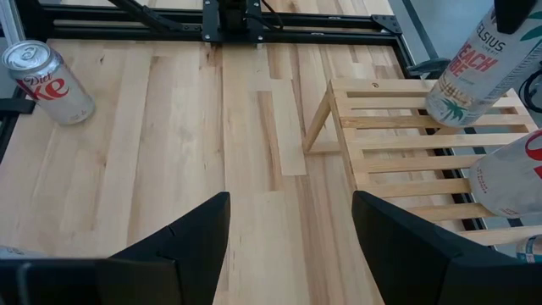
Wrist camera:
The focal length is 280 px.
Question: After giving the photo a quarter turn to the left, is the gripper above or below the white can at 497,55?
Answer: below

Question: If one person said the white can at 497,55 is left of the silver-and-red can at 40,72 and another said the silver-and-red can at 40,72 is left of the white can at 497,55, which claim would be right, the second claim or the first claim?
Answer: the second claim

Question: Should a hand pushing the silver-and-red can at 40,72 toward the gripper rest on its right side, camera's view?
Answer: no

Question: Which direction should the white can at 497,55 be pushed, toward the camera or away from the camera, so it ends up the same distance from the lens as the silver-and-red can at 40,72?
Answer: away from the camera

